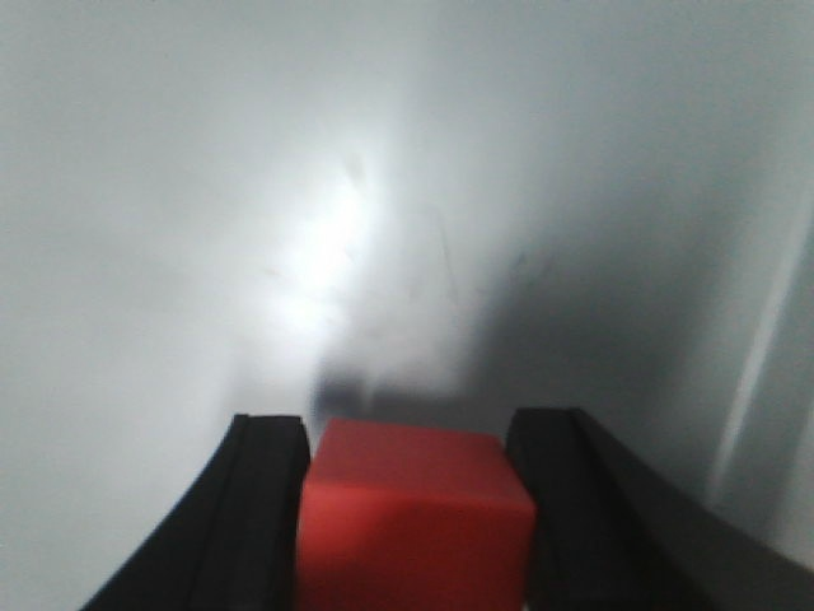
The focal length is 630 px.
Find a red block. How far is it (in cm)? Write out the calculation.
Location: (416, 516)
Edge pixels: (300, 513), (530, 533)
Span in the image = √((530 - 300)² + (533 - 513)²) = 231 px
Actual span ≈ 3.3 cm
Distance = focal length × actual span / span in the image = 630 × 3.3 / 231 = 9.0 cm
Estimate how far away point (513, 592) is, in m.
0.094
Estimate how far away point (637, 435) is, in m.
0.153
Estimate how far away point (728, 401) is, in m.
0.151
